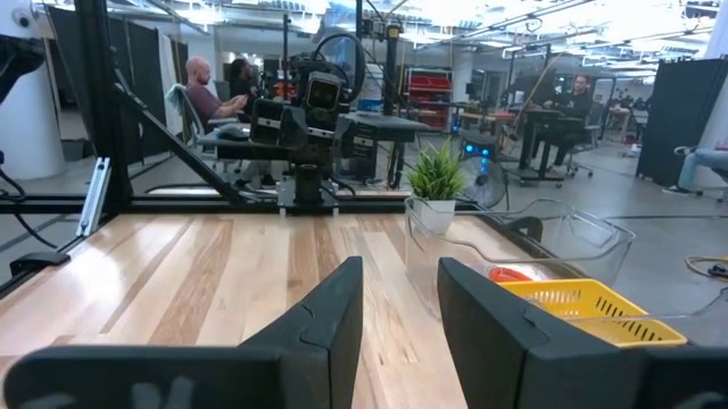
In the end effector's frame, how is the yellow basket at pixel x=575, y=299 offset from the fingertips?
Right 22.4 centimetres, then down 18.7 centimetres, then forward 25.4 centimetres
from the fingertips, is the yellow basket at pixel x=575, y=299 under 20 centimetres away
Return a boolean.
False
